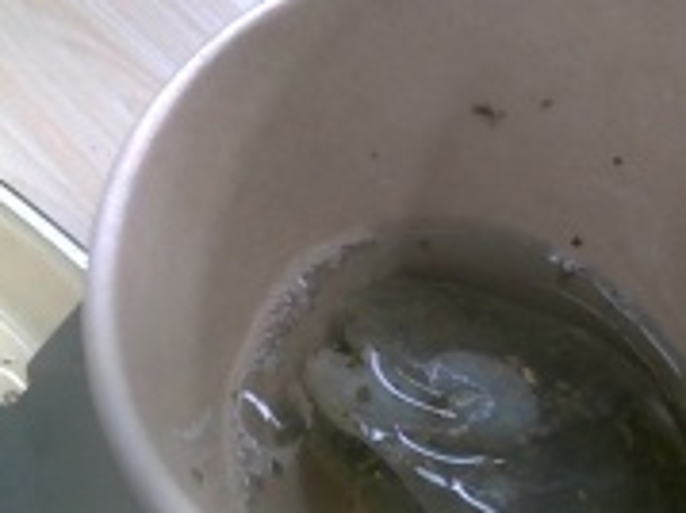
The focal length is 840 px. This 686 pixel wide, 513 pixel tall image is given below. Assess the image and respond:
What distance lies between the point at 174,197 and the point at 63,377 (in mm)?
19

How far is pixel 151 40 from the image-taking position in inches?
16.89

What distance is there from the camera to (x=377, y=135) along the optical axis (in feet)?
0.349

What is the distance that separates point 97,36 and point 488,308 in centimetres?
34.6

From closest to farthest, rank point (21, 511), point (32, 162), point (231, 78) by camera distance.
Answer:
point (21, 511), point (231, 78), point (32, 162)

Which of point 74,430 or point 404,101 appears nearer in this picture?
point 74,430

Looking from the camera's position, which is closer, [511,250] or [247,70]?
[247,70]

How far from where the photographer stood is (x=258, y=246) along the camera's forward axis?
9.9 cm

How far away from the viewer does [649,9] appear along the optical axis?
3.47 inches

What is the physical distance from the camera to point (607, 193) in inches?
4.38

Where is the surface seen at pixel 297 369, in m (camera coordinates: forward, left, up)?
(0.114, 0.006, -0.015)

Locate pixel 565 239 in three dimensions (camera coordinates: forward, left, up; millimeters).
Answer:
(122, -33, 3)

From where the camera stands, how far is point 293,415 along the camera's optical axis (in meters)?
0.111

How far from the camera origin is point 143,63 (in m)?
0.416

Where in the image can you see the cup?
[526, 273]

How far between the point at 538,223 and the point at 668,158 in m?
0.026

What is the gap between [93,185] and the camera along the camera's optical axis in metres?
0.357

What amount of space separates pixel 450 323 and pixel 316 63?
5.0 centimetres

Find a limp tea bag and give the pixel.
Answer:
[450,419]
